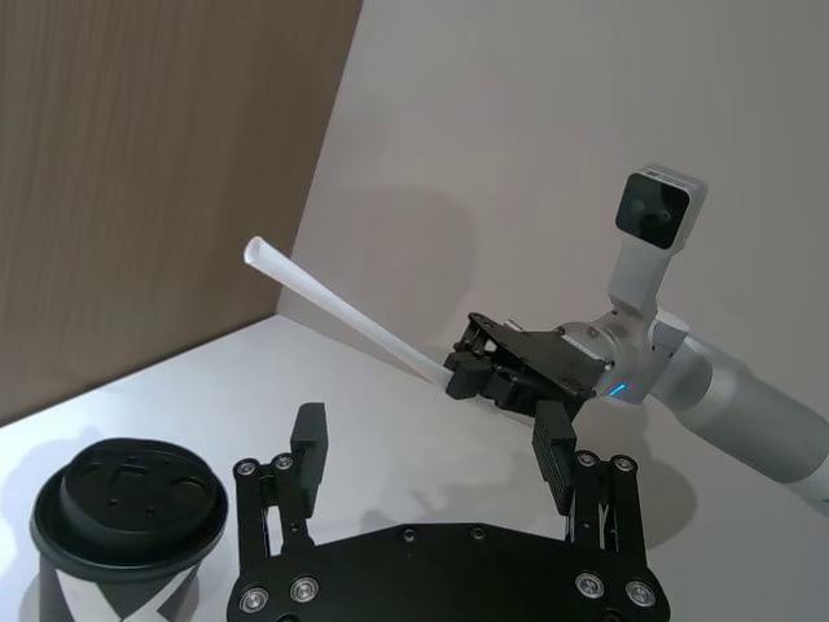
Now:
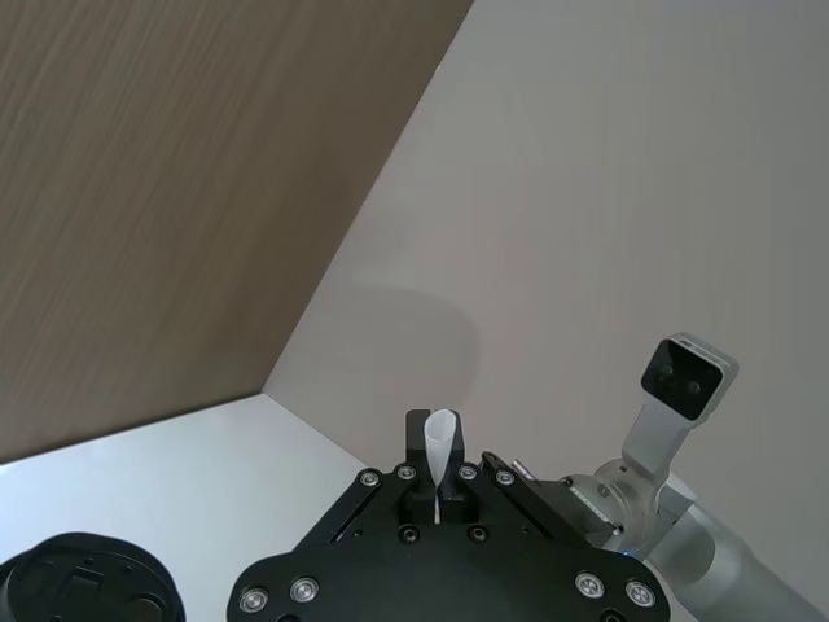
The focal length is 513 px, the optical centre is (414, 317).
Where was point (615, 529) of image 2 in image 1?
[607, 364]
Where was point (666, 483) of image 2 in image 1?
[658, 319]
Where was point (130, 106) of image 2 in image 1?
[55, 34]
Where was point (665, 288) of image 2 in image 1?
[652, 134]
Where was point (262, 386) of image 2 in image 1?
[275, 307]
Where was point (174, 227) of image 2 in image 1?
[141, 158]
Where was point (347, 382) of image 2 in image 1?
[353, 289]
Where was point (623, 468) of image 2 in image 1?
[614, 311]
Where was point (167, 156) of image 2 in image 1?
[112, 83]
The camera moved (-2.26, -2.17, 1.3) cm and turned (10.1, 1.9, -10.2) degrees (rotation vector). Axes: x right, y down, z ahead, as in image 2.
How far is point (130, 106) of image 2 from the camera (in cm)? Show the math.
In image 1: (55, 34)
Lens distortion: small
Without the rotation = (55, 34) rotated by (-10.1, -1.9, 10.2) degrees = (107, 83)
Shift in x = 107 - 130 = -23 px
Pixels from centre = 107 - 414 = -307 px
Depth = (focal length * move right - pixels from centre * move ahead) / shift = (513 * (-2.26) - (-307) * 1.3) / (-23) = (-1159.38 - (-399.1)) / (-23) = -760.28 / (-23) = 33.1 cm
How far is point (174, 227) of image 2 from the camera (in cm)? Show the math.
In image 1: (141, 158)
Lens distortion: small
Without the rotation = (141, 158) rotated by (-10.1, -1.9, 10.2) degrees = (156, 205)
Shift in y = 205 - 227 = -22 px
Pixels from centre = 205 - 317 = -112 px
Depth = (focal length * move down - pixels from centre * move ahead) / shift = (513 * (-2.17) - (-112) * 1.3) / (-22) = (-1113.21 - (-145.6)) / (-22) = -967.61 / (-22) = 44.0 cm
